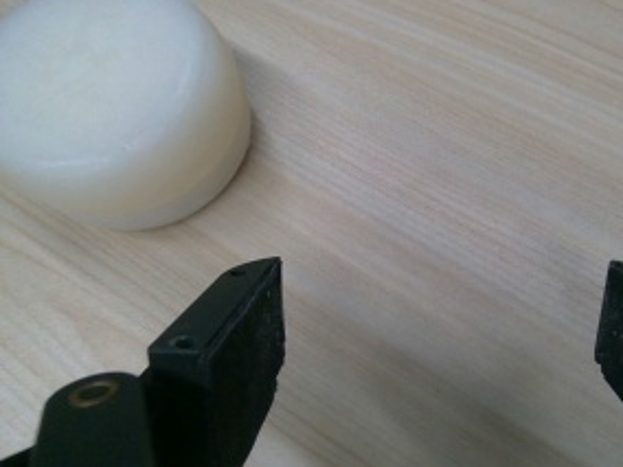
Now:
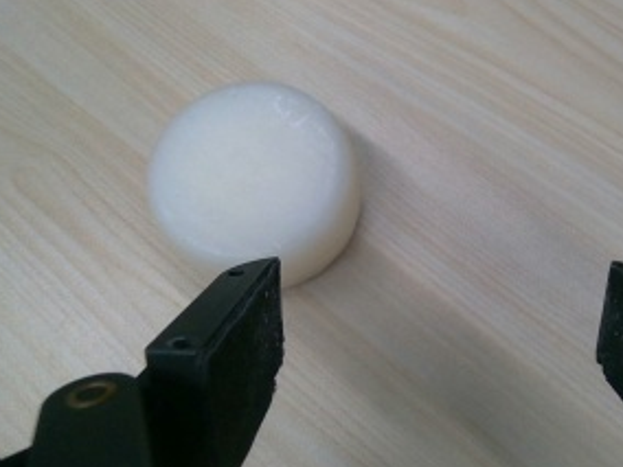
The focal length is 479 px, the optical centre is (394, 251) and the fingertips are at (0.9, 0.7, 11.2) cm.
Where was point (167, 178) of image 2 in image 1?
out of view
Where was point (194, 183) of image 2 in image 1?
[19, 88]
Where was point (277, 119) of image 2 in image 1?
[130, 9]
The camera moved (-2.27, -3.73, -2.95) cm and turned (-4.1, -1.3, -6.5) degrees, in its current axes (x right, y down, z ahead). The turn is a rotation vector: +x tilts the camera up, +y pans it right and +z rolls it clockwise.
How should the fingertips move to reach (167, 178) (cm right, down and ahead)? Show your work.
In image 1: out of view, so can't triangulate
Estimated depth ≈ 14.3 cm
Right of the camera = (x − centre x) × depth / focal length = (167 − 394) × 14.3 / 479 = -6.8 cm
Down from the camera = (y − centre y) × depth / focal length = (178 − 251) × 14.3 / 479 = -2.2 cm
Offset = (right, down, depth) − fingertips = (-6.8, -2.2, 14.3) − (0.9, 0.7, 11.2) = (-7.7, -2.9, 3.1) cm
Between the fingers? no
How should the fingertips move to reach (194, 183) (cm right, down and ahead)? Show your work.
In image 1: (19, 88)
Lens distortion: small
Corrected for the turn = (19, 88) rotated by (4.1, 1.3, 6.5) degrees = (48, 10)
Parallax in y = 10 − 183 = -173 px
Pixels from centre = 10 − 251 = -241 px
Depth = (focal length × move down − pixels from centre × move ahead) / parallax = (479 × (-3.73) − (-241) × (-2.95)) / (-173) = (-1786.67 − 710.95) / (-173) = -2497.62 / (-173) = 14.4 cm
Right of the camera = (x − centre x) × depth / focal length = (194 − 394) × 14.4 / 479 = -6.0 cm
Down from the camera = (y − centre y) × depth / focal length = (183 − 251) × 14.4 / 479 = -2.0 cm
Offset = (right, down, depth) − fingertips = (-6.0, -2.0, 14.4) − (0.9, 0.7, 11.2) = (-6.9, -2.7, 3.2) cm
Between the fingers? no
